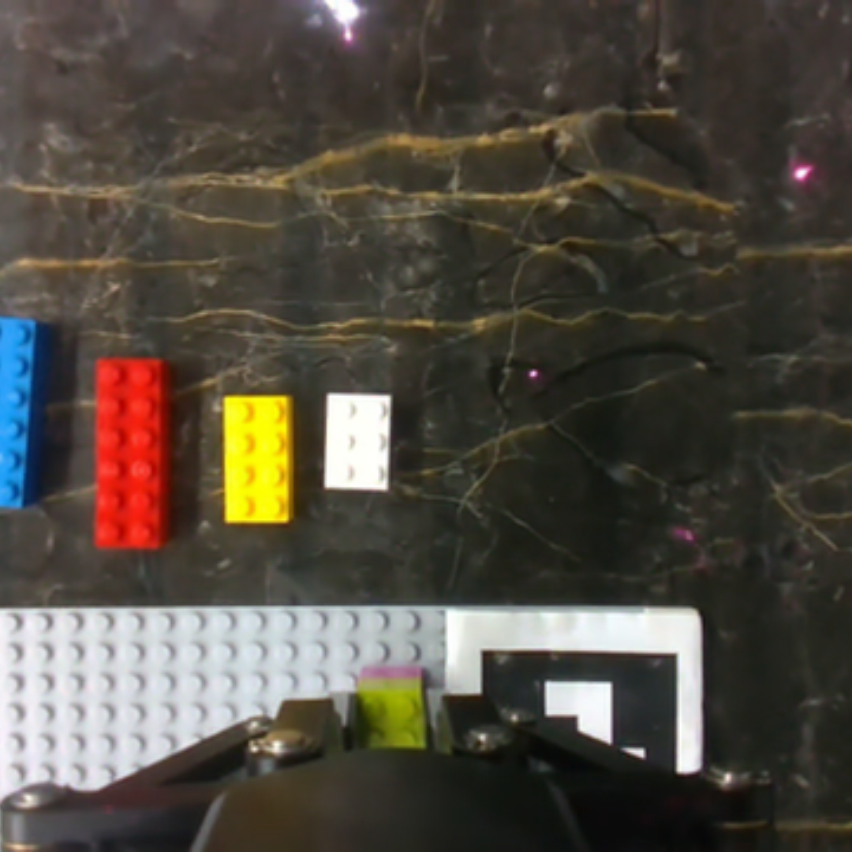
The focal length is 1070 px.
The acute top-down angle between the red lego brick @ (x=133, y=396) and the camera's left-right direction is 89°.
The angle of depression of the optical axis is 88°.
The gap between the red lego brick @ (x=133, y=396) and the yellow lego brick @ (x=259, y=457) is 1.5 cm.
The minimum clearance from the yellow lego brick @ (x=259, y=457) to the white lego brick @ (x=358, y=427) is 0.9 cm.
